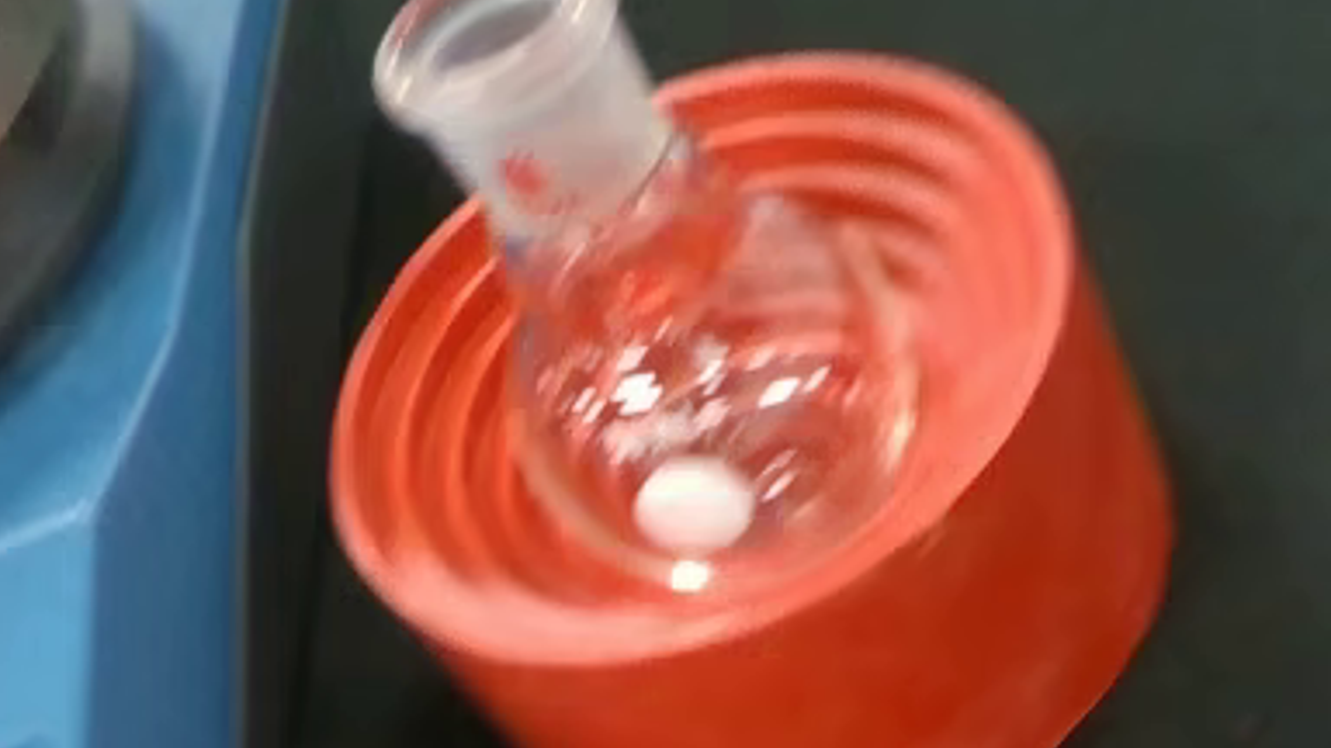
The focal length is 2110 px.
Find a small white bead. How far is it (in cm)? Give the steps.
Location: (688, 503)
Edge pixels: (636, 507), (750, 507)
Size in the image = 750 - 636 = 114 px
Real size ~ 1.3 cm
Depth = focal length * real size / size in the image = 2110 * 1.3 / 114 = 24.1 cm
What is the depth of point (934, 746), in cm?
24.1
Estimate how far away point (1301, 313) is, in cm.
28.4
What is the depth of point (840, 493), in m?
0.233
